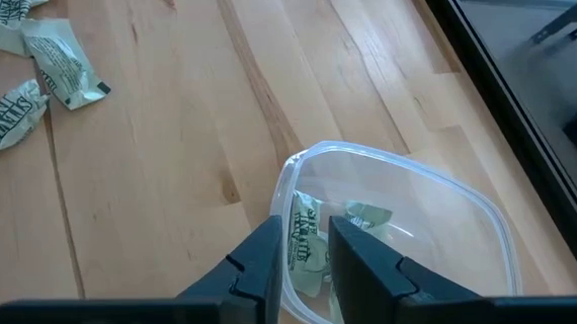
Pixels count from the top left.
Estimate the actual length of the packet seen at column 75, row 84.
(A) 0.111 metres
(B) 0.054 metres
B
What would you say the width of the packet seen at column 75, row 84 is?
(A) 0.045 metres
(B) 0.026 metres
B
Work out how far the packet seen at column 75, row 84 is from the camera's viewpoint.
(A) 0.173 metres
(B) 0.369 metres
A
